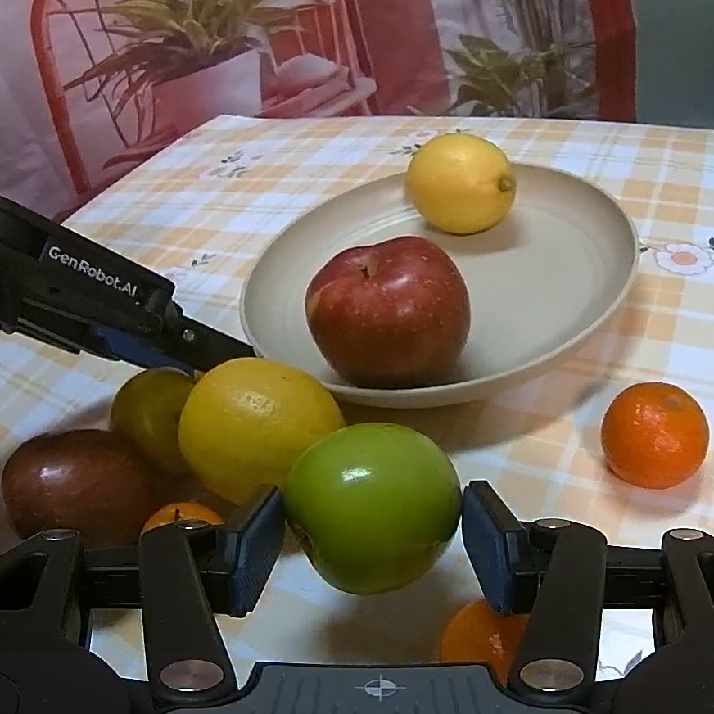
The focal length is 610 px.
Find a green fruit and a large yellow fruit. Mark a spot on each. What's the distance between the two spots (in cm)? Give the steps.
Green fruit: pixel (371, 499), depth ≈ 12.9 cm
Large yellow fruit: pixel (253, 414), depth ≈ 20.3 cm
Difference across the image ≈ 4.1 cm
Depth difference = 20.3 − 12.9 = 7.4 cm
Total distance = √(difference across the image² + depth difference²) = √(4.1² + 7.4²) = 8.5 cm
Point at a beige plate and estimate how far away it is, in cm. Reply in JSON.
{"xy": [553, 270], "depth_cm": 29.4}
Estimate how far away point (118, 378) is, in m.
0.326
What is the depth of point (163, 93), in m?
0.680
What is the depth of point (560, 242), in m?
0.309
